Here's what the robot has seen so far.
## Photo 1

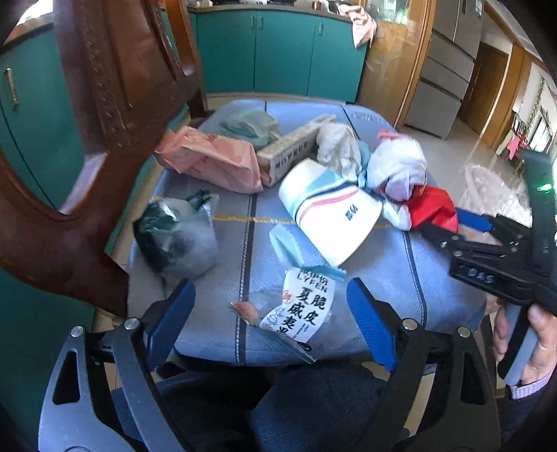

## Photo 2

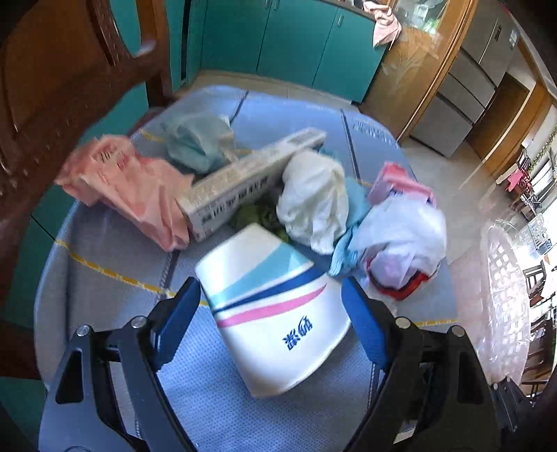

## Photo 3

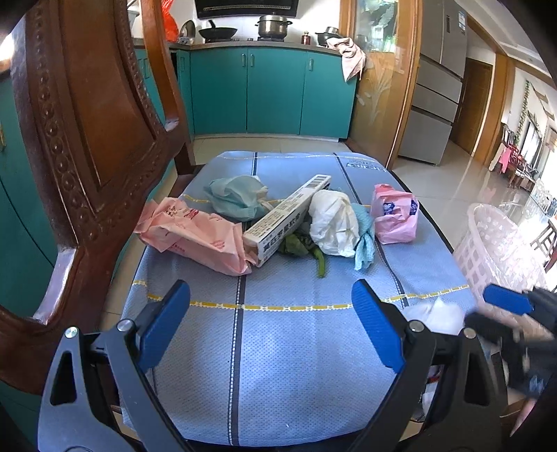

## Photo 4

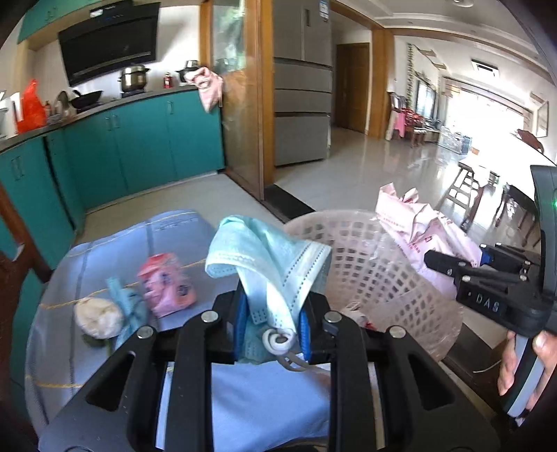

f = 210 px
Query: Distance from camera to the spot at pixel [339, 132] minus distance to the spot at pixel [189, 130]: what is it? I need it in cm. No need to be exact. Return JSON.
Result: {"value_cm": 230}
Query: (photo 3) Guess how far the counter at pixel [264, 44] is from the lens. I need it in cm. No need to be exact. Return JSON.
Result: {"value_cm": 110}
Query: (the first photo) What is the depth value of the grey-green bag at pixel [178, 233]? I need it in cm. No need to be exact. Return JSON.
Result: {"value_cm": 13}
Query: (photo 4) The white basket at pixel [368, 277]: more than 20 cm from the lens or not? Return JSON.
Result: {"value": true}
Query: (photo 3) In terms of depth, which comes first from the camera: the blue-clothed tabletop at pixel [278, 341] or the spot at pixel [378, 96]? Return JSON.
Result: {"value": "blue-clothed tabletop at pixel [278, 341]"}
